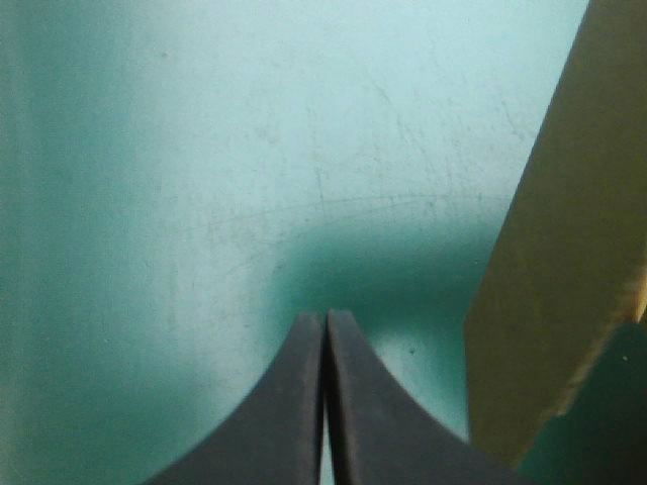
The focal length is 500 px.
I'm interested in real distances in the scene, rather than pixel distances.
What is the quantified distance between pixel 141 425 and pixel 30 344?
0.06 meters

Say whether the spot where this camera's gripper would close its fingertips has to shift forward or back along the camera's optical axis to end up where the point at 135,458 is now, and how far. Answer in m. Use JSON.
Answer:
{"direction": "forward", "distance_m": 0.112}

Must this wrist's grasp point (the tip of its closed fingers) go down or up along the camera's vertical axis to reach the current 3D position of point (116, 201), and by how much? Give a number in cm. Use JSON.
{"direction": "up", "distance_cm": 4.0}

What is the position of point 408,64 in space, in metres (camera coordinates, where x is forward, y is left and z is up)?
(0.359, -0.064, 0.110)

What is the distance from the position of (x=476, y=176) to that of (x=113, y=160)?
0.23 meters

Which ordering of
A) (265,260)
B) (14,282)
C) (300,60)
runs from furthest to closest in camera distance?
(300,60) → (265,260) → (14,282)

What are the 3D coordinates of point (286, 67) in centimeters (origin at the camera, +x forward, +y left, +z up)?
(32.5, 2.1, 9.8)

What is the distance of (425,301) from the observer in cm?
30.5

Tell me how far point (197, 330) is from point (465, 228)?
7.18 inches

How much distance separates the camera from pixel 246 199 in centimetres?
28.9

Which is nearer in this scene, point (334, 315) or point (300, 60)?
point (334, 315)

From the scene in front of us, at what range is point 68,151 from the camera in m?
0.27

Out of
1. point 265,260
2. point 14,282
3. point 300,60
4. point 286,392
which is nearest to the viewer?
point 286,392

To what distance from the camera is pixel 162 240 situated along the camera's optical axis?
0.27 meters

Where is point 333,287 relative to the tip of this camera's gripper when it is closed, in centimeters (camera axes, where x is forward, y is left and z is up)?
(16.9, -0.6, -0.9)

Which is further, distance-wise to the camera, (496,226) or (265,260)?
(496,226)

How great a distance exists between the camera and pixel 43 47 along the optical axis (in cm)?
27.8

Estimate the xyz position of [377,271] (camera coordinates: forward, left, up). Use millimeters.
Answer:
(301, -35, -32)

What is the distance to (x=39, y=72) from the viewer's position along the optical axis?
0.896ft

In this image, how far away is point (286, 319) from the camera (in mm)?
275

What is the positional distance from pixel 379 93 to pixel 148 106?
0.496 feet

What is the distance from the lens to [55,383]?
9.10 inches

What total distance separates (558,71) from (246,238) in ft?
0.97

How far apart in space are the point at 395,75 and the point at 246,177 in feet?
0.45

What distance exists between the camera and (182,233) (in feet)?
0.89

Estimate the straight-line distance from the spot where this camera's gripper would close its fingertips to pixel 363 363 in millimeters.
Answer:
30
